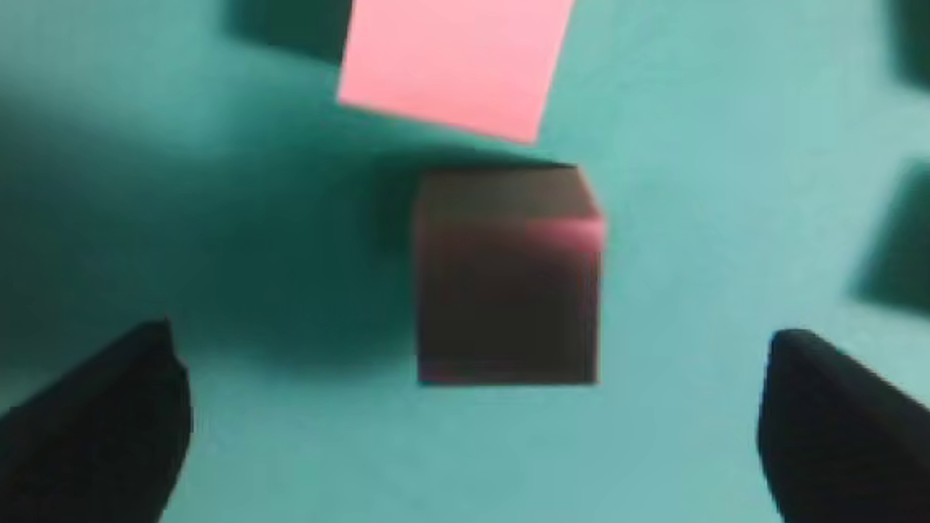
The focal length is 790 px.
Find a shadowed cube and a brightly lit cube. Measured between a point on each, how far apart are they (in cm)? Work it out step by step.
Shadowed cube: pixel (507, 280), depth: about 12.3 cm
Brightly lit cube: pixel (460, 15), depth: about 11.0 cm
Difference in the image plane: about 4.0 cm
Depth difference = 12.3 - 11.0 = 1.3 cm
Total distance = sqrt(difference in the image plane^2 + depth difference^2) = sqrt(4.0^2 + 1.3^2) = 4.2 cm
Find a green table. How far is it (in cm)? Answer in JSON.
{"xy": [202, 110], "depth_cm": 14.4}
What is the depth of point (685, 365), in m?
0.161
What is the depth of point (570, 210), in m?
0.125
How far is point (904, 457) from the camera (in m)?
0.084
